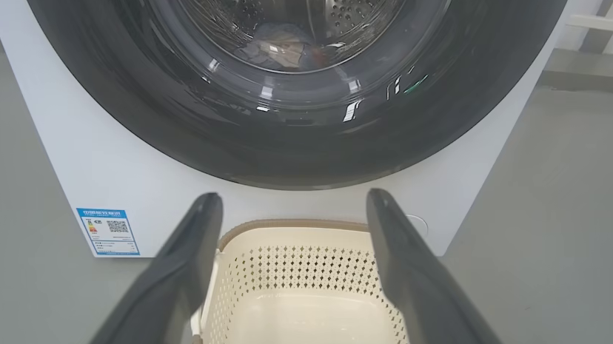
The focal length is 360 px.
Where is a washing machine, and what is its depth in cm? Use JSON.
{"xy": [336, 86], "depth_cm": 41.0}
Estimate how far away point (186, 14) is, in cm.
35.4
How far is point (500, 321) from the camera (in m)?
0.526
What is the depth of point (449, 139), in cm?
39.0
